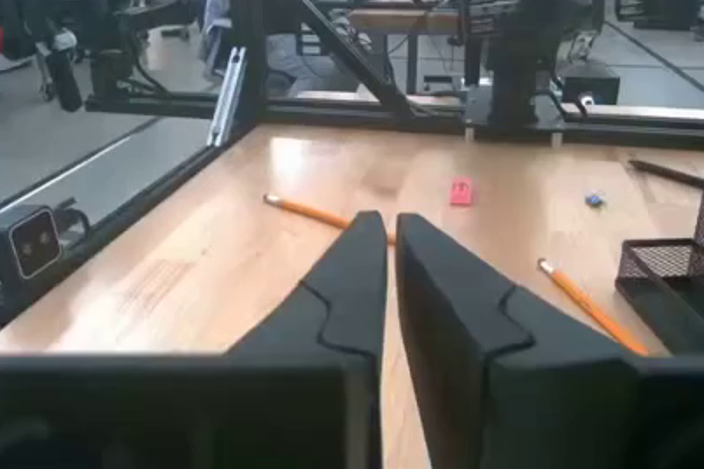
Q1. Would the pencil @ <563, 282> mostly fit inside a crop of the image's left half?
1. no 2. yes
A1. 1

Q2. To reach the pencil @ <563, 282> from the image centre, should the gripper move away from or towards the image's left edge?
1. towards 2. away from
A2. 2

